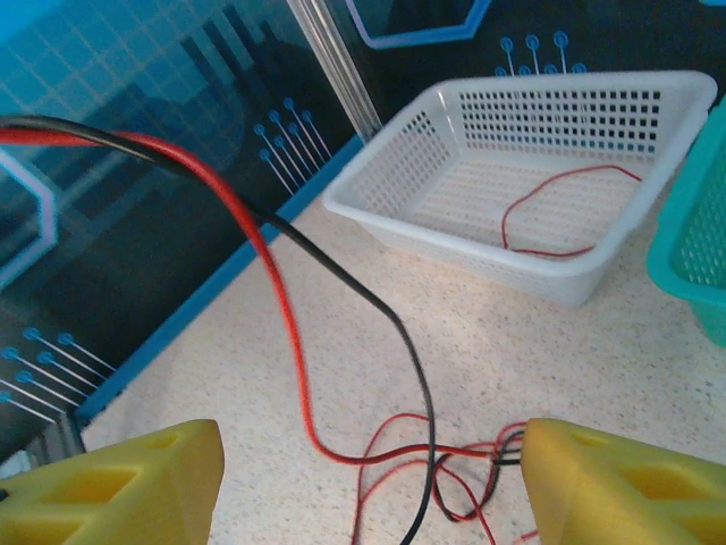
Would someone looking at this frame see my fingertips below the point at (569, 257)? Yes.
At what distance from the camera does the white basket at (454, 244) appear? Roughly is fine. Somewhere near 40 cm.
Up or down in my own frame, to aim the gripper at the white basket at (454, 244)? Shift down.
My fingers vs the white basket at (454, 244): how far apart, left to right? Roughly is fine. Best guess: 8 cm to the right.
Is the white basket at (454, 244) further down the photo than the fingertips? No.
